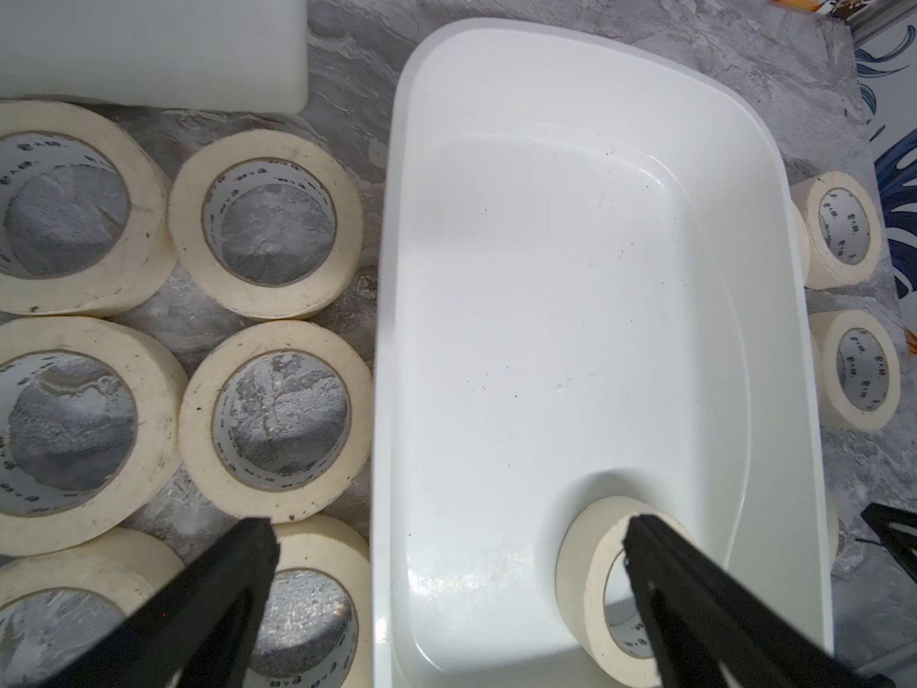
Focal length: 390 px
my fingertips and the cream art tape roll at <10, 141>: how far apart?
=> 311 millimetres
